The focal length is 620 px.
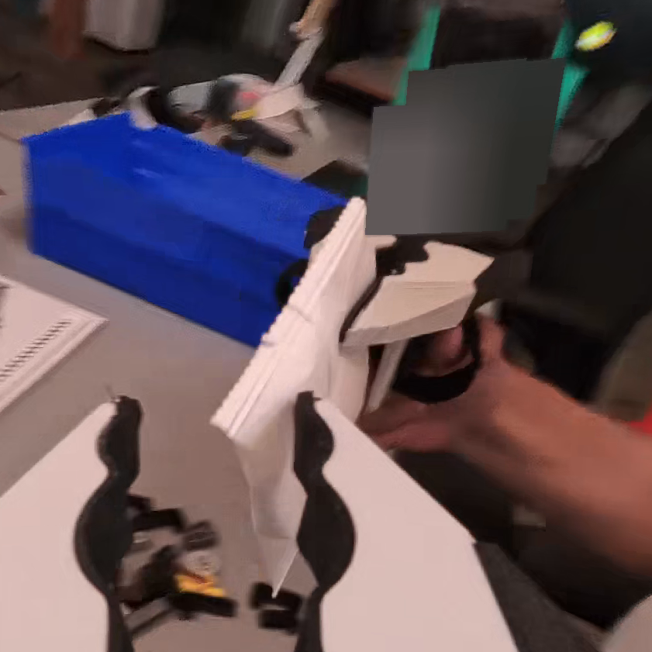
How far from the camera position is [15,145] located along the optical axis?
33.02 inches

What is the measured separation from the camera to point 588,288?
4.416 feet

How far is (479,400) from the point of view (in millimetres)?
355

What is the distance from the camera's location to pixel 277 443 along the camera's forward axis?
0.151m

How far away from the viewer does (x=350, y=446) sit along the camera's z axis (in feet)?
0.386

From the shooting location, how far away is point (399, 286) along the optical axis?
212 mm

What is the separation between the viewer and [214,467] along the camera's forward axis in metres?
0.427

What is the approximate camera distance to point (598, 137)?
510.4 cm
